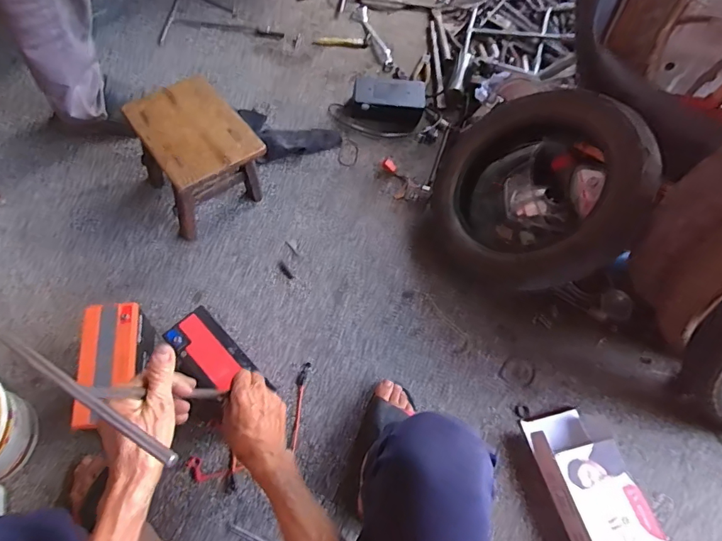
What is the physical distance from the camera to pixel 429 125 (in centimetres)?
110.7

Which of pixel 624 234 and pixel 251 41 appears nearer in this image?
pixel 624 234

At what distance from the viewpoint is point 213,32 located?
1152 mm

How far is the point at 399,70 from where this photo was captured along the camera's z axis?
1.193m

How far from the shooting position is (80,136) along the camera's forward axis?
37.83 inches

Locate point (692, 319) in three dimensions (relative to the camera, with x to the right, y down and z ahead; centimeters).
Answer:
(51.3, 7.8, 77.8)

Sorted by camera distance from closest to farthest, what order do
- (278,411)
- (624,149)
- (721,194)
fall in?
(278,411) < (721,194) < (624,149)

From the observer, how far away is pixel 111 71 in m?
1.039

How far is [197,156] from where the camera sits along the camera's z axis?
75.3 cm

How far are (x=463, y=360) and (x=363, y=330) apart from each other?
19.7 centimetres

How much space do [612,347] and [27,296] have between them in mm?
1165

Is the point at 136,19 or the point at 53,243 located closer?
the point at 53,243

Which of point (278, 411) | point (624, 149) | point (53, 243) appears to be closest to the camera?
point (278, 411)

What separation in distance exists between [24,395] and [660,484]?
1.144 metres

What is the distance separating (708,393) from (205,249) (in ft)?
2.933

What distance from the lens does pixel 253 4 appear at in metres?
1.214

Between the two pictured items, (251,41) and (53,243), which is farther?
(251,41)

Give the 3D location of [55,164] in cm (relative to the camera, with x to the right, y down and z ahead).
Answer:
(-69.4, -23.9, 92.8)

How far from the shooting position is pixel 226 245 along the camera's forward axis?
35.23 inches

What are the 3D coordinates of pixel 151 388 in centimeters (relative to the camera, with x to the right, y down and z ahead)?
(-18.8, 10.6, 37.8)

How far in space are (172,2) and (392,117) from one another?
715mm

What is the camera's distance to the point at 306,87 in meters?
1.121

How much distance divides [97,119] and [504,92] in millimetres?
925
